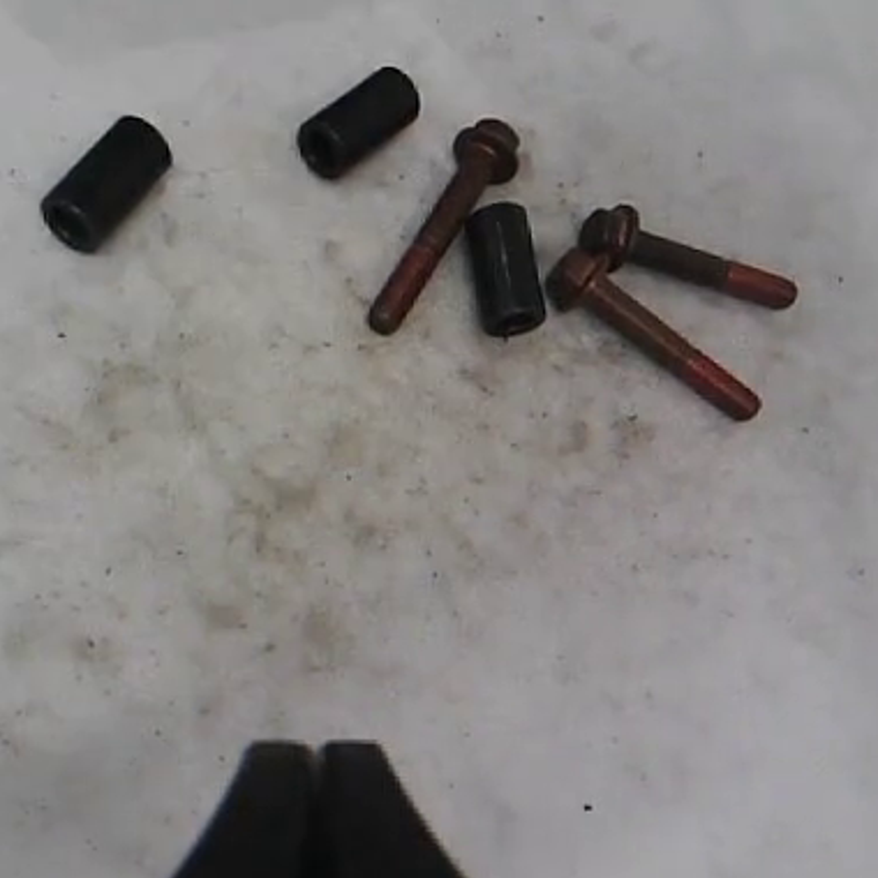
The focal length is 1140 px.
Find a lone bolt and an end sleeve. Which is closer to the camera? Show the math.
Lone bolt: pixel (449, 218), depth ≈ 32.2 cm
End sleeve: pixel (109, 181), depth ≈ 28.6 cm
Comparison: 28.6 < 32.2
Answer: end sleeve
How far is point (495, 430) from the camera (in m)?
0.317
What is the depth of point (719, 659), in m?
0.318
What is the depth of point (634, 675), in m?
0.308
